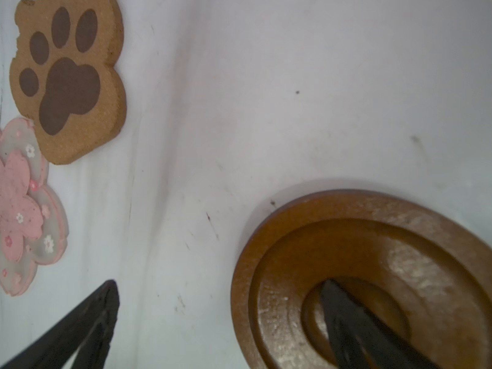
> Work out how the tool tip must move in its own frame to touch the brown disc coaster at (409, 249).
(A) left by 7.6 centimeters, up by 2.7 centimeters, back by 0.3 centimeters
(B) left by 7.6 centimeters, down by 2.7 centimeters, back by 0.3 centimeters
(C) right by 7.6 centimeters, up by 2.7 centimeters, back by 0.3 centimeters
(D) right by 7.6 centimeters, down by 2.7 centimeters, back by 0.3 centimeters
(C) right by 7.6 centimeters, up by 2.7 centimeters, back by 0.3 centimeters
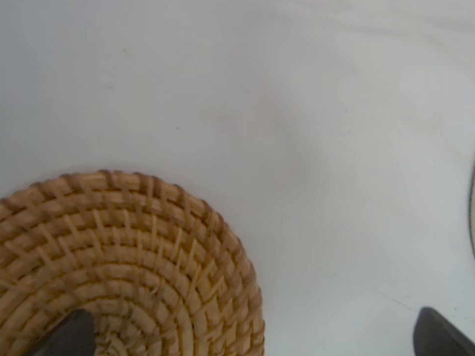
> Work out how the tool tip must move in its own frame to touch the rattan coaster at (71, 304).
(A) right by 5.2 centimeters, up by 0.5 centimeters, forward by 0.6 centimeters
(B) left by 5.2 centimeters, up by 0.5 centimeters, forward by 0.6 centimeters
(B) left by 5.2 centimeters, up by 0.5 centimeters, forward by 0.6 centimeters
